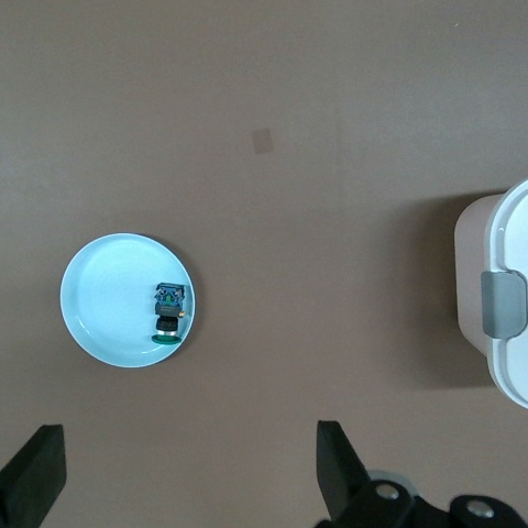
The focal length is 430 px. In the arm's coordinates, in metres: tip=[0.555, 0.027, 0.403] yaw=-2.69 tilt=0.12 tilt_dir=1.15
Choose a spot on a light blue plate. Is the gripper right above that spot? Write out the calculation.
Light blue plate: pixel (130, 300)
Going straight down, the gripper lands at: (241, 263)
Gap right in the image ~ -0.153 m
Gap up in the image ~ -0.050 m
Image right, in the arm's axes = (cos(yaw), sin(yaw)) = (cos(-2.69), sin(-2.69)) = (-0.900, -0.436)
Image up, in the arm's axes = (-sin(yaw), cos(yaw)) = (0.436, -0.900)
Move = gap right * image right + gap up * image up = -0.153 * (-0.900, -0.436) + (-0.050) * (0.436, -0.900) = (0.116, 0.112) m
Target = tip + move = (0.555, 0.027) + (0.116, 0.112) = (0.671, 0.139) m
Length of the move = sqrt(0.116**2 + 0.112**2) = 0.161 m
Lined up (within 0.02 m)? 0.161 >= 0.02, so no
